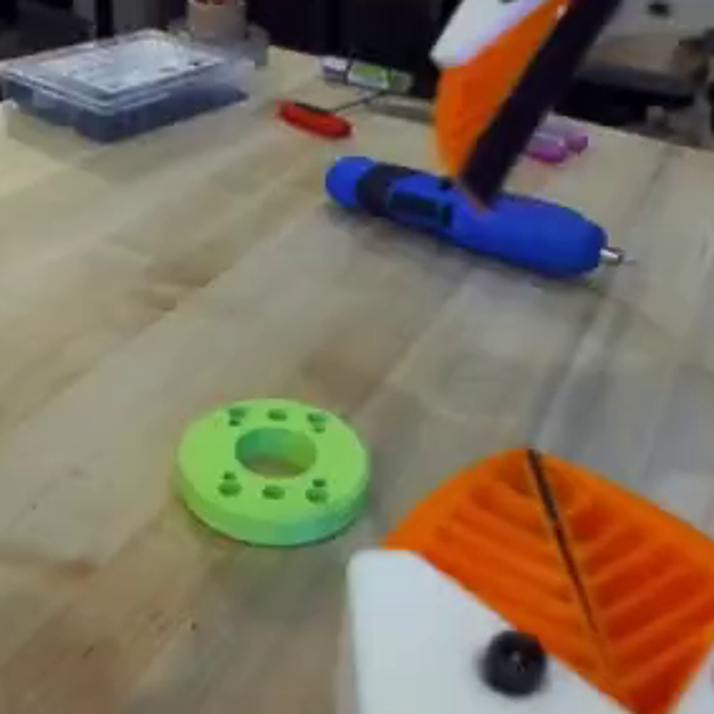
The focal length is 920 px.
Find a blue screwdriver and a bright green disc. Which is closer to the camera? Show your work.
Blue screwdriver: pixel (531, 233), depth ≈ 62.1 cm
Bright green disc: pixel (273, 475), depth ≈ 43.3 cm
Compare the depths: 43.3 < 62.1
Closer: bright green disc
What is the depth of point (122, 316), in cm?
54.4
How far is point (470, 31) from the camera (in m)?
0.313
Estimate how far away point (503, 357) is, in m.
0.553
